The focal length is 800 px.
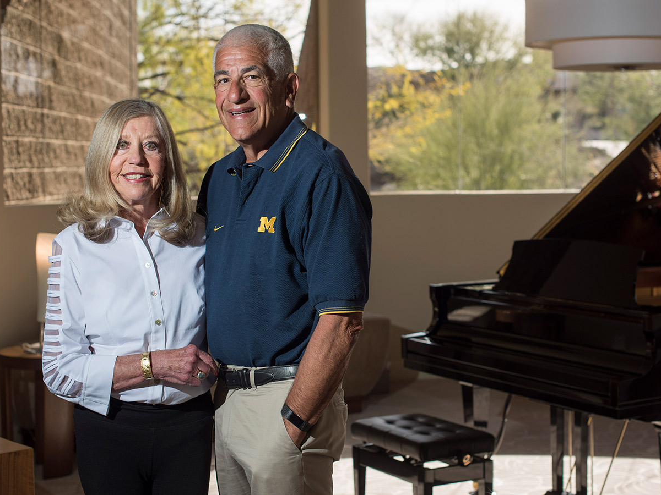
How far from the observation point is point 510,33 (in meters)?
6.83

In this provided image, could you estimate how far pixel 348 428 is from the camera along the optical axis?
495cm

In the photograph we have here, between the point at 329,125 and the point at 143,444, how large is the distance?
444cm

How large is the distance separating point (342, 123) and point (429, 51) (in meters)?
1.23

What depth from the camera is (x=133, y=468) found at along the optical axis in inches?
71.8

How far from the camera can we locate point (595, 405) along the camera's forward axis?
293 centimetres

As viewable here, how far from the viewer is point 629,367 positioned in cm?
300

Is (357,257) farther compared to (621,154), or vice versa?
(621,154)

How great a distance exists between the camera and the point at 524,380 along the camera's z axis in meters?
3.21

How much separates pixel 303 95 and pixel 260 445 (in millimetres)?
4622

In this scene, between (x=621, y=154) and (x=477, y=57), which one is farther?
(x=477, y=57)

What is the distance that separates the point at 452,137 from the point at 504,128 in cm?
46

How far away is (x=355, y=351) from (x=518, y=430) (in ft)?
3.78

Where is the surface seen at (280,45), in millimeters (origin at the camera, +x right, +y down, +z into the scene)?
(-118, -477, 1886)

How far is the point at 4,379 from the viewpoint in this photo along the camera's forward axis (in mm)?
4138

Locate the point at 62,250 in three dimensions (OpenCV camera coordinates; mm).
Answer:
(-622, 7, 1848)

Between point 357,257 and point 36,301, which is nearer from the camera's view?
point 357,257

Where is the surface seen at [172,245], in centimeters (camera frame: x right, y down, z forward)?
(-38, -1, 192)

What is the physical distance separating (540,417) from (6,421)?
10.7 feet

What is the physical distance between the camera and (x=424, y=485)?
2.99m

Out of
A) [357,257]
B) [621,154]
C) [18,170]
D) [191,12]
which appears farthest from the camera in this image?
[191,12]

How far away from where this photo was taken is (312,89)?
6155mm

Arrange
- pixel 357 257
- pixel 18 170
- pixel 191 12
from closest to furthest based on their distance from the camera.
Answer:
pixel 357 257 < pixel 18 170 < pixel 191 12
